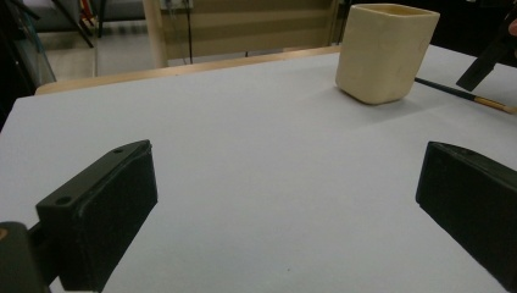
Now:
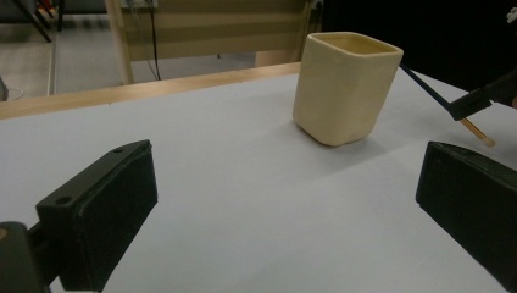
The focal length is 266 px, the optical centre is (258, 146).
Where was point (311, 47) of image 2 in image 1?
[355, 15]
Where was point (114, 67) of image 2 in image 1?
[149, 68]
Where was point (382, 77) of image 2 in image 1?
[420, 37]
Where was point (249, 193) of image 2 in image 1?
[305, 135]
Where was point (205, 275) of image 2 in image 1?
[279, 184]
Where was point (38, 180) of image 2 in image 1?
[136, 123]
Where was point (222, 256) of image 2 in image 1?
[290, 173]
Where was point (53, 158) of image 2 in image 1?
[143, 110]
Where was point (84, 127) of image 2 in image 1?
[161, 91]
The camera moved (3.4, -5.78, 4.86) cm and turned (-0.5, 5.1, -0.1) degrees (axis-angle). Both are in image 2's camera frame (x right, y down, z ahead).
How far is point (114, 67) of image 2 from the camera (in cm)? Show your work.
In image 1: (149, 68)
Lens distortion: small
Without the rotation = (149, 68) rotated by (0.5, -5.1, 0.1) degrees = (120, 62)
Shift in x = 120 - 114 = 6 px, too small to triangulate
Estimated depth ≈ 219.2 cm
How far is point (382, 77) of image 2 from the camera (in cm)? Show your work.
In image 1: (420, 37)
Lens distortion: small
Without the rotation = (420, 37) rotated by (0.5, -5.1, 0.1) degrees = (390, 40)
Shift in y = 40 - 77 = -37 px
Pixels from centre = 40 - 146 = -106 px
Depth = (focal length * move down - pixels from centre * move ahead) / shift = (266 * (-5.78) - (-106) * 4.86) / (-37) = (-1537.48 - (-515.16)) / (-37) = -1022.32 / (-37) = 27.6 cm
